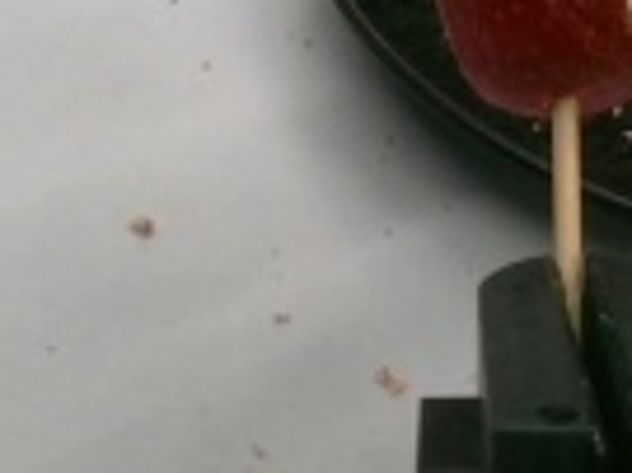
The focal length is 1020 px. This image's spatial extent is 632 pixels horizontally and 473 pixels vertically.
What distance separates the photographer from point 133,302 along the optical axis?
0.585ft

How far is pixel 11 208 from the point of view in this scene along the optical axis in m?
0.193

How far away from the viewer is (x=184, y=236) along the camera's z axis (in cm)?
18.9

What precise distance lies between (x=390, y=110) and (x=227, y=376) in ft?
0.244

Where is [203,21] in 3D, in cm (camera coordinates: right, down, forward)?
(-2.4, -4.7, 23.3)

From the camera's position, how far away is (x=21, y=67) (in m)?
0.219

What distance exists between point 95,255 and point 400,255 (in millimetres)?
53

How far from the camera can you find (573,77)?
91 mm

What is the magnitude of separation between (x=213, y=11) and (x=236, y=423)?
10.9 cm

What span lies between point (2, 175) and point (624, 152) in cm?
11.5

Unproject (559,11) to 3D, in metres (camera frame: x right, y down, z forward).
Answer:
(0.021, -0.019, 0.087)

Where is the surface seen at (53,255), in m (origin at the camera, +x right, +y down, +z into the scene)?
(-0.044, 0.004, 0.185)

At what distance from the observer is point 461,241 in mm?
190

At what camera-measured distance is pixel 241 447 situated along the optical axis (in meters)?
0.159

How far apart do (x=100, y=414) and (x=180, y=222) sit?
0.042 metres

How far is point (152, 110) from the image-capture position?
0.695 feet

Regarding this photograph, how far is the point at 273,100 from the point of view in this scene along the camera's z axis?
216 mm
